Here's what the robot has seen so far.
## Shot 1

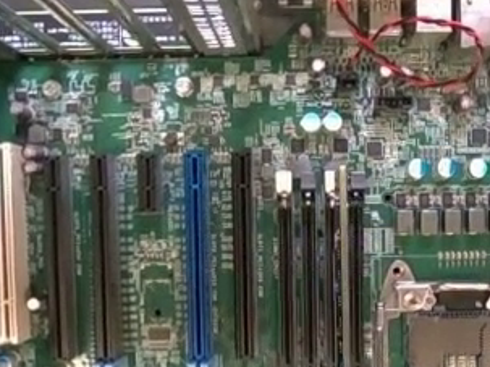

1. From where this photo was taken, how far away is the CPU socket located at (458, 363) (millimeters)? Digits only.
271
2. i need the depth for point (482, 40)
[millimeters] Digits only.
252
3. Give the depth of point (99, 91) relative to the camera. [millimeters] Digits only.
295
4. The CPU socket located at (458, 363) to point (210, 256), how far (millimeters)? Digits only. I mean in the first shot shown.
121
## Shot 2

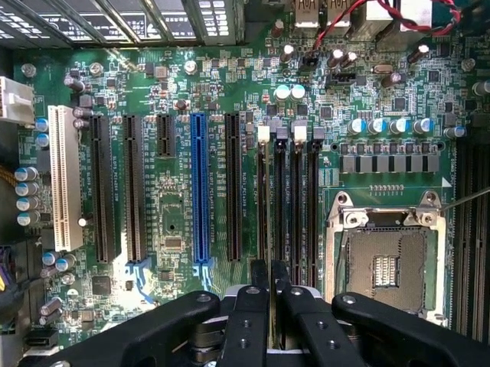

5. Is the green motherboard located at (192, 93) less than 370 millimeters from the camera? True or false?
True
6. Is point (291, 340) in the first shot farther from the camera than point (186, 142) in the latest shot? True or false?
True
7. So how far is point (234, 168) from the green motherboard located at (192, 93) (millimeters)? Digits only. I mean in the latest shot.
54
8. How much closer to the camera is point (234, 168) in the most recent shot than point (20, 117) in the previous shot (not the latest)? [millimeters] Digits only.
105
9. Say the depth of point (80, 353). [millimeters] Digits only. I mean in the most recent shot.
73
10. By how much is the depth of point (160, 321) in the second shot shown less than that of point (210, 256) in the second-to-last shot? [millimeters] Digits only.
195
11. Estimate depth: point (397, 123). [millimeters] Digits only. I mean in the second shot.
180
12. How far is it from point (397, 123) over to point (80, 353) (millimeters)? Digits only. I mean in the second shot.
187
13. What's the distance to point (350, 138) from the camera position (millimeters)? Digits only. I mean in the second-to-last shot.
283
